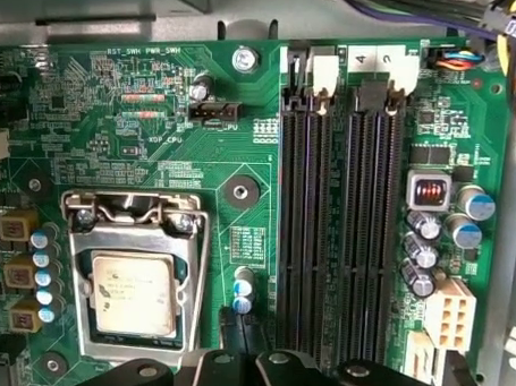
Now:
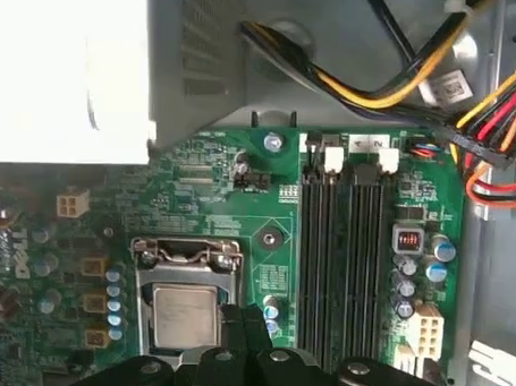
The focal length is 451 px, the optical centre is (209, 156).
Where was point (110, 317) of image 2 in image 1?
[39, 294]
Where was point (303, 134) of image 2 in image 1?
[285, 47]
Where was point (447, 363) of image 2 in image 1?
[476, 357]
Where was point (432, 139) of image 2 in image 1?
[466, 48]
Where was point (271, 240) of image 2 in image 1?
[244, 194]
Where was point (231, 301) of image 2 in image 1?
[192, 274]
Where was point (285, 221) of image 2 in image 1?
[261, 168]
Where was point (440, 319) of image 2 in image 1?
[470, 299]
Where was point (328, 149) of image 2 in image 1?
[317, 61]
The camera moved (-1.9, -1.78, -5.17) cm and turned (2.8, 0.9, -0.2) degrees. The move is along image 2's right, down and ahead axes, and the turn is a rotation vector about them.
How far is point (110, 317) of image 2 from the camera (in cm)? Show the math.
In image 1: (39, 294)
Lens distortion: small
Without the rotation = (39, 294) rotated by (-2.8, -0.9, 0.2) degrees = (27, 319)
Disparity in x = 27 - 110 = -83 px
Pixels from centre = 27 - 209 = -182 px
Depth = (focal length * move right - pixels from centre * move ahead) / disparity = (451 * (-1.9) - (-182) * (-5.17)) / (-83) = (-856.9 - 940.94) / (-83) = -1797.84 / (-83) = 21.7 cm
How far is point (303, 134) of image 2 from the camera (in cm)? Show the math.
In image 1: (285, 47)
Lens distortion: small
Without the rotation = (285, 47) rotated by (-2.8, -0.9, 0.2) degrees = (277, 71)
Disparity in y = 71 - 134 = -63 px
Pixels from centre = 71 - 156 = -85 px
Depth = (focal length * move down - pixels from centre * move ahead) / disparity = (451 * (-1.78) - (-85) * (-5.17)) / (-63) = (-802.78 - 439.45) / (-63) = -1242.23 / (-63) = 19.7 cm
